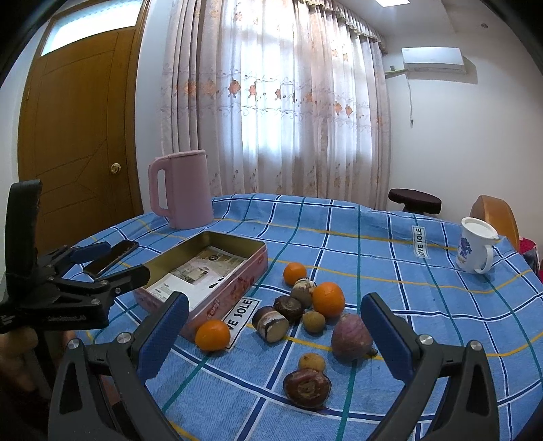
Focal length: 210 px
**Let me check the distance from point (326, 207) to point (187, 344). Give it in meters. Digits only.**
0.444

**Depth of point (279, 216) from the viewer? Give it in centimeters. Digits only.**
55.9

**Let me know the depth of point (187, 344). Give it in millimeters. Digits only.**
208

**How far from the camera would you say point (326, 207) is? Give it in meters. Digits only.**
0.525

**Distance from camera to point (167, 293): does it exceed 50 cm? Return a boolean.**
False

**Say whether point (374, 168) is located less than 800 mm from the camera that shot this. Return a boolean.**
False

